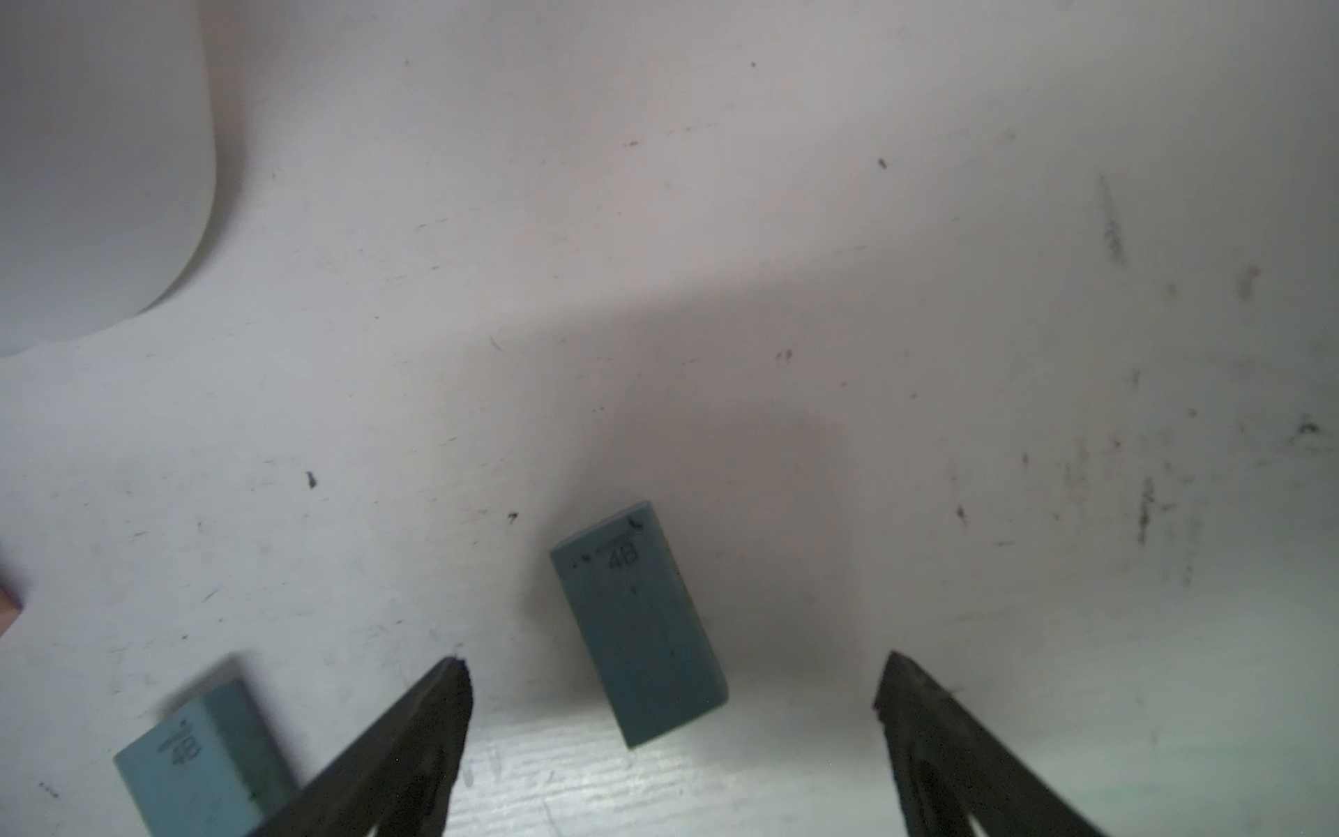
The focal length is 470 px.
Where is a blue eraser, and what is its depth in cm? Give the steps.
Location: (648, 646)
Opposite edges: (586, 646), (691, 602)
Size in pixels = √((691 − 586)² + (646 − 602)²) = 114 px
True size ≈ 2.5 cm
Distance from the camera = focal length × true size ÷ size in pixels = 470 × 2.5 ÷ 114 = 10.3 cm
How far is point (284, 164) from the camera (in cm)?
12.1
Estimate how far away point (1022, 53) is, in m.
0.117
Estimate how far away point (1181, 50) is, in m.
0.116
